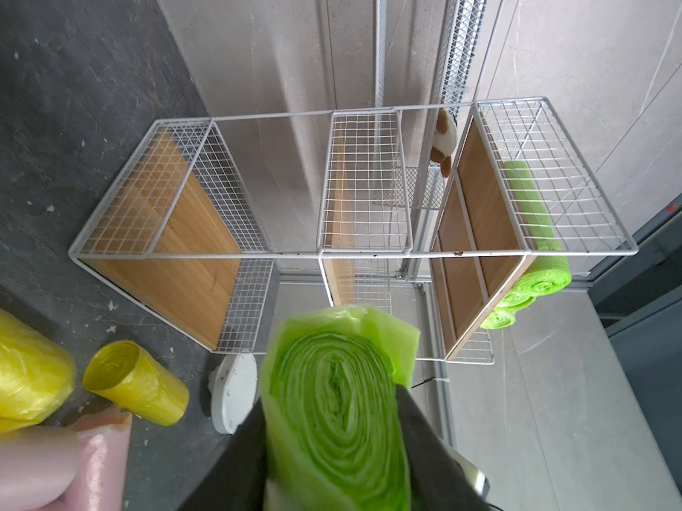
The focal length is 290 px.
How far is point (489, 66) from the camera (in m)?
0.439
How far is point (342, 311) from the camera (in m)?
0.094
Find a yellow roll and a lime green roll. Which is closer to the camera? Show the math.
Yellow roll: at (125, 375), depth ≈ 28.0 cm
Lime green roll: at (341, 354), depth ≈ 8.5 cm
Compare the depths: 8.5 < 28.0
Closer to the camera: lime green roll
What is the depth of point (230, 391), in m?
0.477
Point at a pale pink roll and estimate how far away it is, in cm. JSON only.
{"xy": [93, 492], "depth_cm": 25.5}
